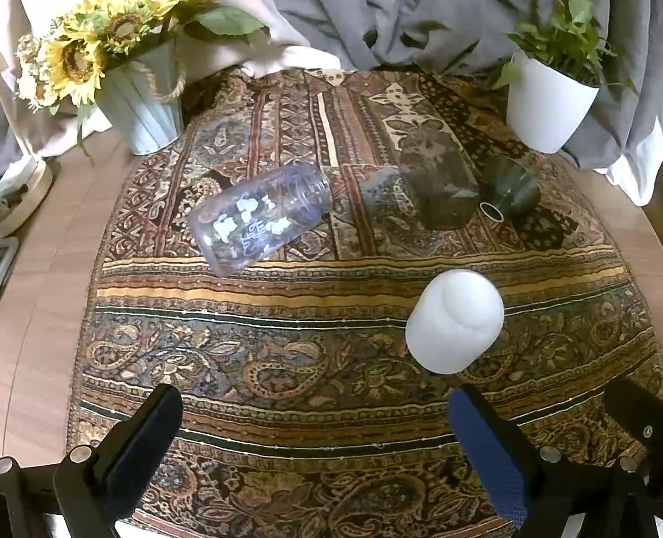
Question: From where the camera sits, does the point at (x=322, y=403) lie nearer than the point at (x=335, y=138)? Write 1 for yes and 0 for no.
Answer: 1

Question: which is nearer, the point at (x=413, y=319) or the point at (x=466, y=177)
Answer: point at (x=413, y=319)

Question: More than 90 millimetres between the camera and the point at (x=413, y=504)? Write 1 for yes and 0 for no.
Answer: 1

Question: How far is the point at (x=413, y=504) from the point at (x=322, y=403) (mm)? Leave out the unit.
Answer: 107

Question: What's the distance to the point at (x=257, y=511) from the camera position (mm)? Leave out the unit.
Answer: 182

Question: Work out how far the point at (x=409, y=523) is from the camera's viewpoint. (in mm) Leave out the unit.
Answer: 177

